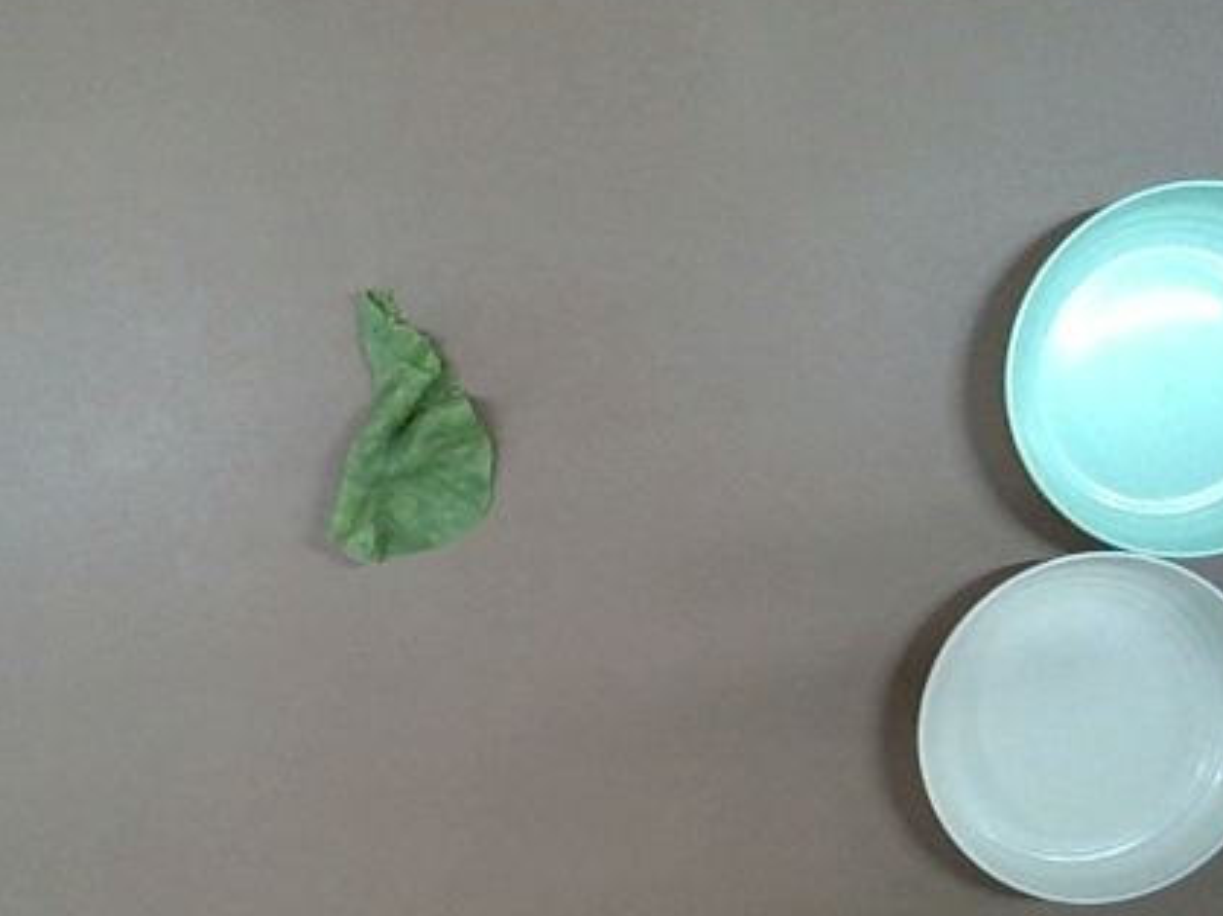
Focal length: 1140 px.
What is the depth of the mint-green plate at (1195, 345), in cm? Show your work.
True size ≈ 19.8 cm
Edges: (1193, 182), (1193, 555)
Apparent size = 555 - 182 = 373 px
Depth = focal length · true size / apparent size = 1140 · 19.8 / 373 = 60.5 cm
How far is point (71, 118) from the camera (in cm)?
61.0
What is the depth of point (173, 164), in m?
0.61
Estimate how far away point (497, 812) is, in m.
0.65
